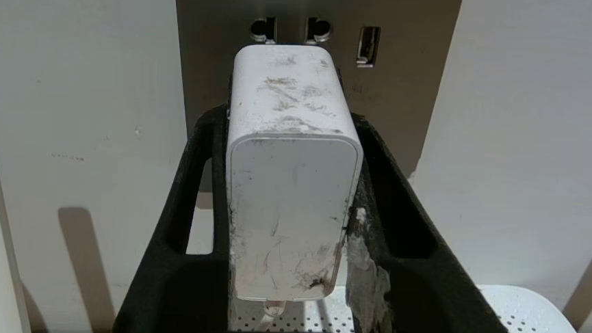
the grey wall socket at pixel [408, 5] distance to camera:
13cm
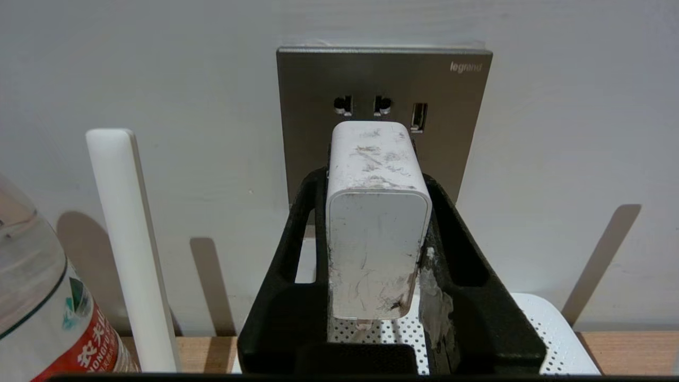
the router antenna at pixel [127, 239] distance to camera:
12cm
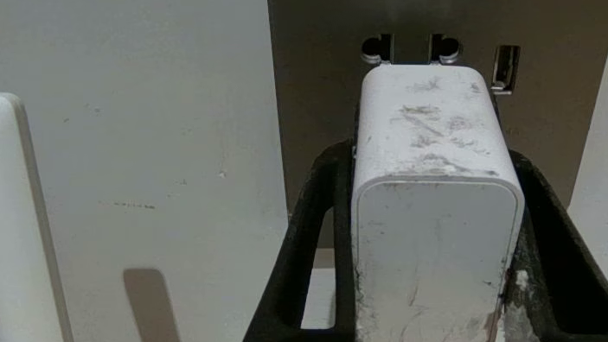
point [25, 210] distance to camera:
12cm
